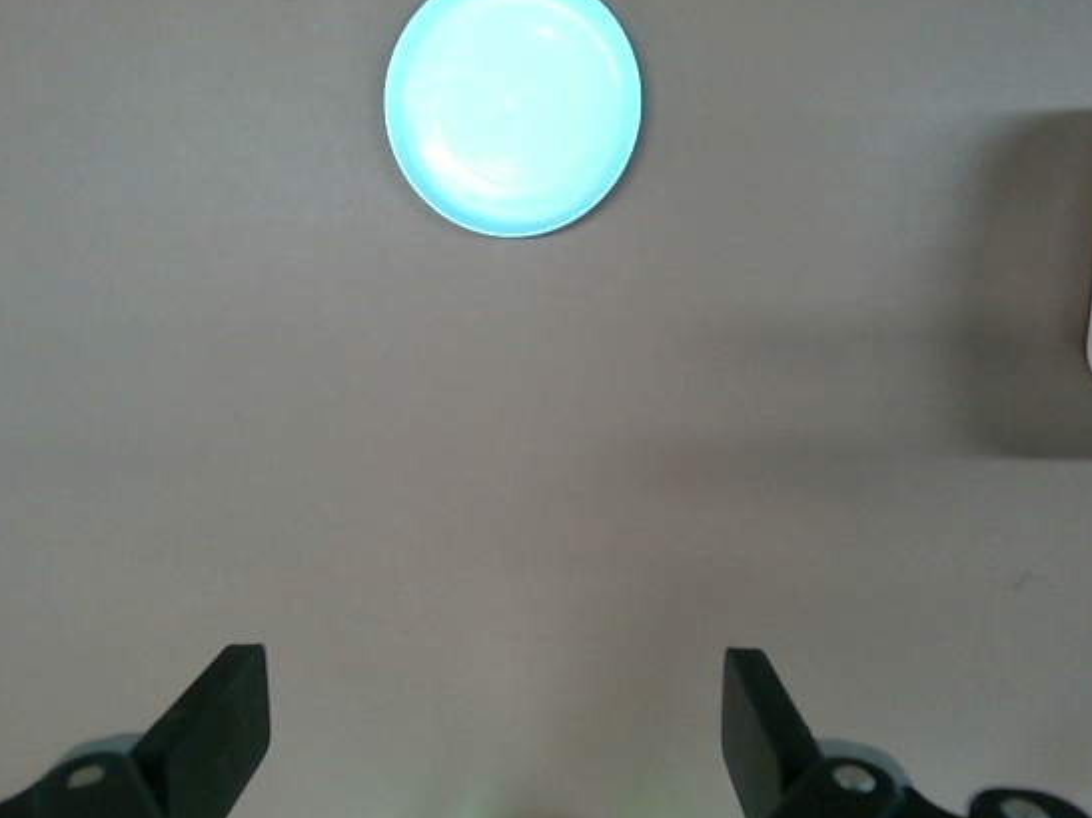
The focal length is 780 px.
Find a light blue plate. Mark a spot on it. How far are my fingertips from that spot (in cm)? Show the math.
Where the fingertips would meet: pixel (494, 692), depth ≈ 16.4 cm
Light blue plate: pixel (512, 76), depth ≈ 55.8 cm
Ahead = object depth - fingertip depth = 55.8 - 16.4 = 39.4 cm
Right of the fingertips ≈ -1.2 cm
Down from the fingertips ≈ -29.6 cm
Total distance = √(ahead² + right² + down²) = √(39.4² + (-1.2)² + (-29.6)²) = 49.3 cm
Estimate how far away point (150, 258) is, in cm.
60.8
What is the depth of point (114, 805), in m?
0.098
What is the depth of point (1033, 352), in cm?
58.3
